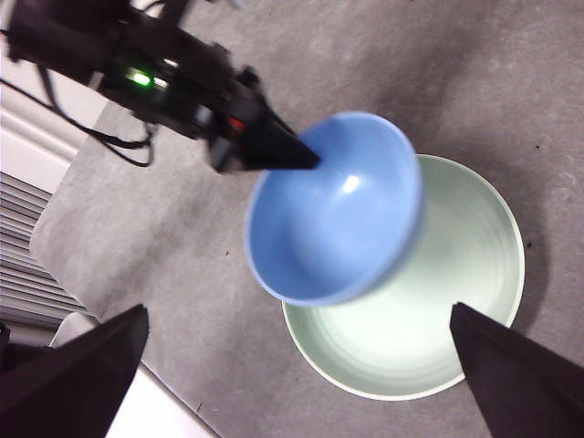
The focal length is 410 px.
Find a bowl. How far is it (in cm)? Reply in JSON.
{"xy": [333, 227], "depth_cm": 33.0}
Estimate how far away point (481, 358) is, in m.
0.10
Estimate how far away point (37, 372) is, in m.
0.08
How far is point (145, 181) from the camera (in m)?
0.61
